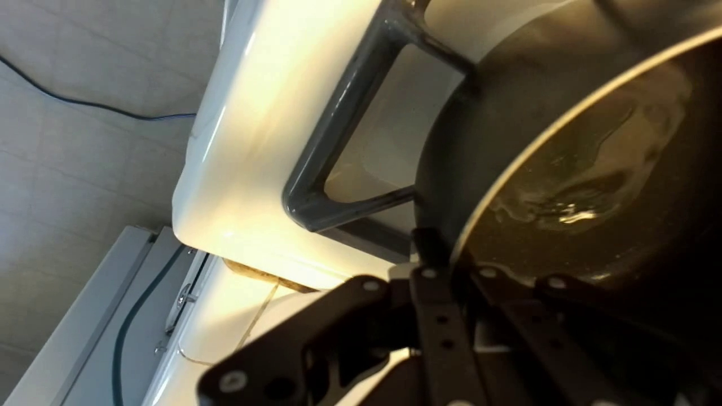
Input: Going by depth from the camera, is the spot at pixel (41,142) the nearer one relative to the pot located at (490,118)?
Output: nope
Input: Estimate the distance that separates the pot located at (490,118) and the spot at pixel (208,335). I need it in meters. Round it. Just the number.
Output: 0.26
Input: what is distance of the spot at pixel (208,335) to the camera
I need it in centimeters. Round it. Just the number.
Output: 31
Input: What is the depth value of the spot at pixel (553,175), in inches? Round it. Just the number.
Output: 8
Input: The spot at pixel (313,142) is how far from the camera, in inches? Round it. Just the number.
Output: 9
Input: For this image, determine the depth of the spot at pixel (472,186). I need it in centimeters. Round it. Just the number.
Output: 13
